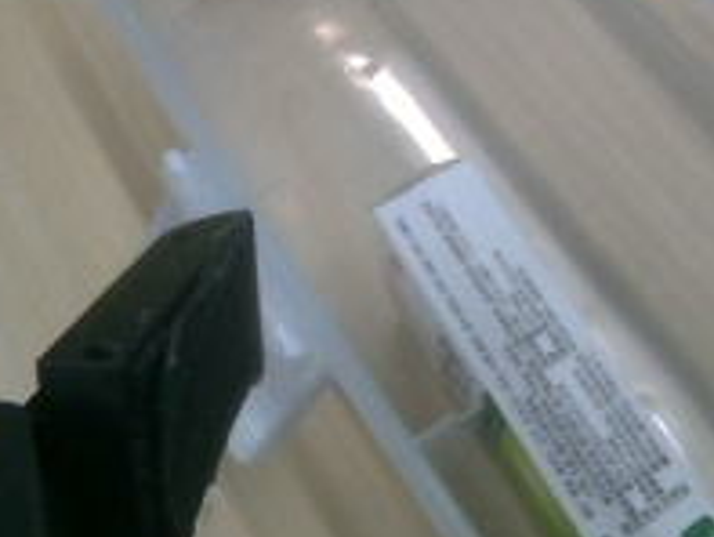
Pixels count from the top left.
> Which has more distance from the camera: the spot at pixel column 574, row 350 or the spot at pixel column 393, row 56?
spot at pixel column 393, row 56
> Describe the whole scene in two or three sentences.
A clear plastic container sits on a light wood-grain surface, with a small white carton covered in dark print inside it. Some green shows on the carton's side and corner. A black gripper finger reaches in from the lower left, and the image is somewhat blurry.
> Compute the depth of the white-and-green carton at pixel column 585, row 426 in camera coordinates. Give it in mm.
164
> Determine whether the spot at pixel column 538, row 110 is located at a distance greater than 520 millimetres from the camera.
no
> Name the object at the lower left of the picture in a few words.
A black gripper finger
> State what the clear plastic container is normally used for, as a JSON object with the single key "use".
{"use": "storing and organizing small items"}
